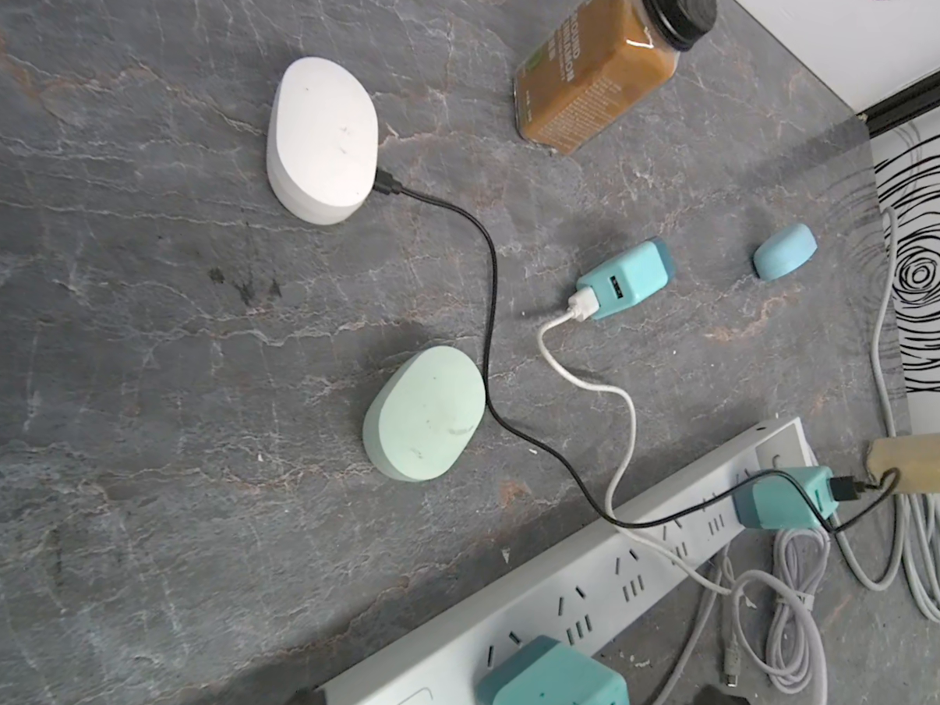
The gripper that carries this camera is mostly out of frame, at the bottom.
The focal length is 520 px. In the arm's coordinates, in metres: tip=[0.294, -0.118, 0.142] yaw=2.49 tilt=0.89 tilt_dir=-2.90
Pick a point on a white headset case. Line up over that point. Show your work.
White headset case: pixel (323, 137)
Going straight down, the gripper lands at: (291, 601)
Error right in the image ≈ -0.005 m (measured parallel to the ground, though from here the point appears right of the landing spot)
Error up in the image ≈ 0.167 m
Image right, in the arm's axes = (cos(yaw), sin(yaw)) = (cos(2.49), sin(2.49)) = (-0.795, 0.606)
Image up, in the arm's axes = (-sin(yaw), cos(yaw)) = (-0.606, -0.795)
Move = error right × image right + error up × image up = -0.005 × (-0.795, 0.606) + 0.167 × (-0.606, -0.795) = (-0.097, -0.136) m
Target = tip + move = (0.294, -0.118) + (-0.097, -0.136) = (0.197, -0.254) m
Distance to move = √((-0.097)² + (-0.136)²) = 0.167 m
Already lined up (within 0.02 m)? 0.167 ≥ 0.02, so no
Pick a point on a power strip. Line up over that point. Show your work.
Power strip: pixel (538, 604)
Going straight down, the gripper lands at: (291, 601)
Error right in the image ≈ 0.097 m
Error up in the image ≈ -0.007 m
Image right, in the arm's axes = (cos(yaw), sin(yaw)) = (cos(2.49), sin(2.49)) = (-0.795, 0.606)
Image up, in the arm's axes = (-sin(yaw), cos(yaw)) = (-0.606, -0.795)
Move = error right × image right + error up × image up = 0.097 × (-0.795, 0.606) + (-0.007) × (-0.606, -0.795) = (-0.073, 0.064) m
Target = tip + move = (0.294, -0.118) + (-0.073, 0.064) = (0.221, -0.054) m
Distance to move = √((-0.073)² + 0.064²) = 0.097 m
Already lined up (within 0.02 m)? 0.097 ≥ 0.02, so no
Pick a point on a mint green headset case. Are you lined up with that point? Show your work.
Mint green headset case: pixel (424, 414)
Going straight down, the gripper lands at: (291, 601)
Error right in the image ≈ 0.041 m
Error up in the image ≈ 0.068 m
Image right, in the arm's axes = (cos(yaw), sin(yaw)) = (cos(2.49), sin(2.49)) = (-0.795, 0.606)
Image up, in the arm's axes = (-sin(yaw), cos(yaw)) = (-0.606, -0.795)
Move = error right × image right + error up × image up = 0.041 × (-0.795, 0.606) + 0.068 × (-0.606, -0.795) = (-0.074, -0.029) m
Target = tip + move = (0.294, -0.118) + (-0.074, -0.029) = (0.220, -0.147) m
Distance to move = √((-0.074)² + (-0.029)²) = 0.079 m
Lined up (within 0.02 m)? 0.079 ≥ 0.02, so no
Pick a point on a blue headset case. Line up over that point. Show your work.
Blue headset case: pixel (786, 250)
Going straight down, the gripper lands at: (291, 601)
Error right in the image ≈ 0.369 m
Error up in the image ≈ 0.226 m
Image right, in the arm's axes = (cos(yaw), sin(yaw)) = (cos(2.49), sin(2.49)) = (-0.795, 0.606)
Image up, in the arm's axes = (-sin(yaw), cos(yaw)) = (-0.606, -0.795)
Move = error right × image right + error up × image up = 0.369 × (-0.795, 0.606) + 0.226 × (-0.606, -0.795) = (-0.430, 0.044) m
Target = tip + move = (0.294, -0.118) + (-0.430, 0.044) = (-0.136, -0.074) m
Distance to move = √((-0.430)² + 0.044²) = 0.432 m
Already lined up (within 0.02 m)? 0.432 ≥ 0.02, so no
